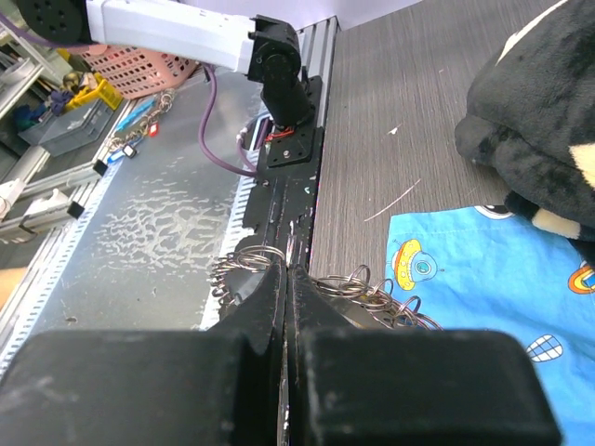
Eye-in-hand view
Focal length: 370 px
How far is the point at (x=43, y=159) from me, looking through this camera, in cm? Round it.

336 cm.

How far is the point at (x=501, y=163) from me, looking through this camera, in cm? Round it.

30 cm.

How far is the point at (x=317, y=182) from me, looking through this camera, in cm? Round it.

49 cm.

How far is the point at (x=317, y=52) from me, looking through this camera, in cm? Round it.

69 cm.

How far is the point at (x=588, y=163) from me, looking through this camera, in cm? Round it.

23 cm.

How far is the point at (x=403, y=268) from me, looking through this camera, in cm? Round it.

35 cm.

